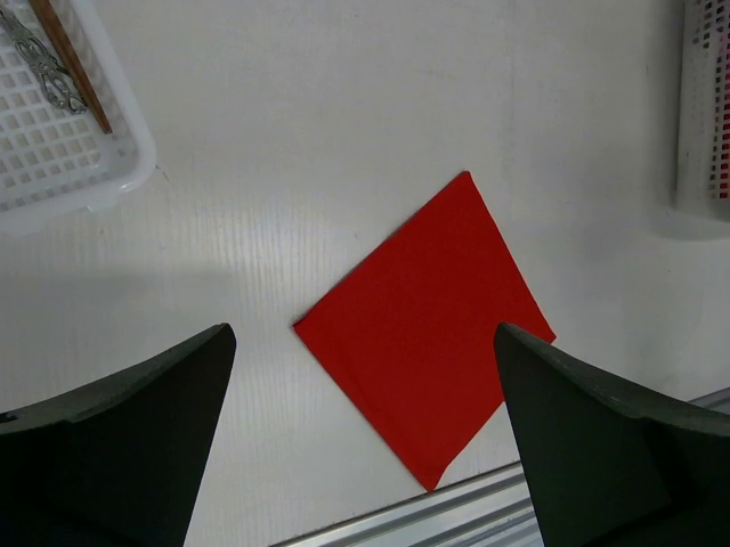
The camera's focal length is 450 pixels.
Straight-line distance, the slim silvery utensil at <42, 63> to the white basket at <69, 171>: 5.6 cm.
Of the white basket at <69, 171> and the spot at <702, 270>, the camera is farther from the spot at <702, 270>.
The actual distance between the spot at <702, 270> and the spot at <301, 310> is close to 57.2 cm.
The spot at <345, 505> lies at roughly 35.4 cm from the camera.
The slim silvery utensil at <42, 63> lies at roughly 23.8 cm from the camera.
